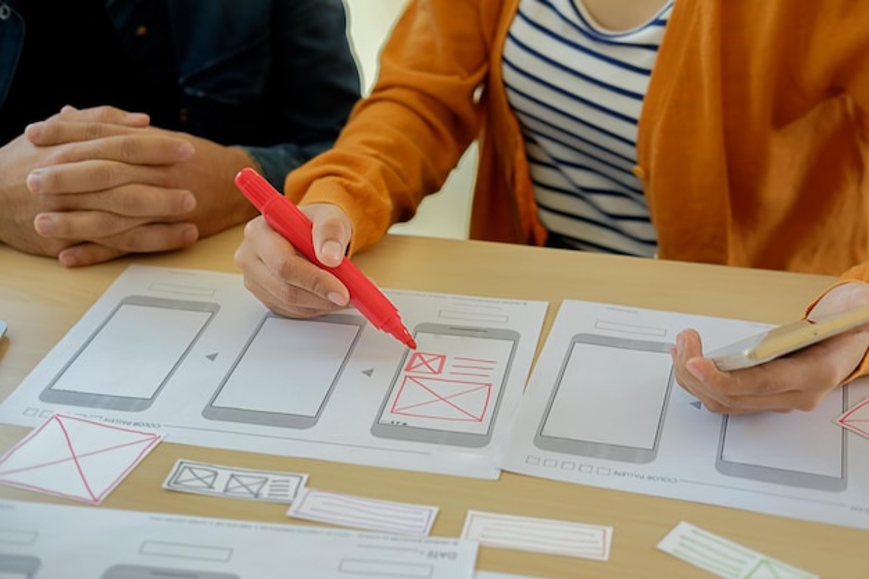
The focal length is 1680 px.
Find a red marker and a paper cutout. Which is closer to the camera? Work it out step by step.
Red marker: at (304, 245), depth ≈ 96.7 cm
Paper cutout: at (363, 513), depth ≈ 82.0 cm
Comparison: 82.0 < 96.7
Closer: paper cutout
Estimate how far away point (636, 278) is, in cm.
100.7
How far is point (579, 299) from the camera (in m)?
0.99
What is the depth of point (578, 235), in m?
1.22
